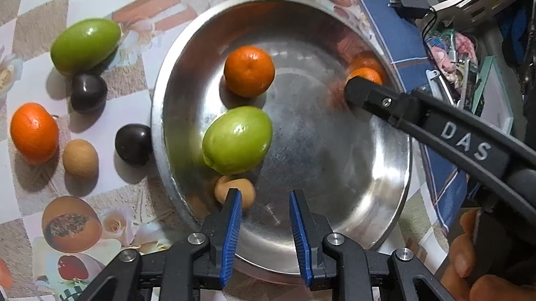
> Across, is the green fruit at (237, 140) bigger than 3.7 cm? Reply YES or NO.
YES.
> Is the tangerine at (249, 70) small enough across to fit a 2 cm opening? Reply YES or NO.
NO.
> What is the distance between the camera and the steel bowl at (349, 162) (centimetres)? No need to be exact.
Approx. 21 cm.
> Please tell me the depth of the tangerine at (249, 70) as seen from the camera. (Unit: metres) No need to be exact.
Approx. 0.15 m.
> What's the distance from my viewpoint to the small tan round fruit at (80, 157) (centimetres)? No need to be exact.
Approx. 11 cm.
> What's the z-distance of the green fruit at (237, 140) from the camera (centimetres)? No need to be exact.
Approx. 13 cm.
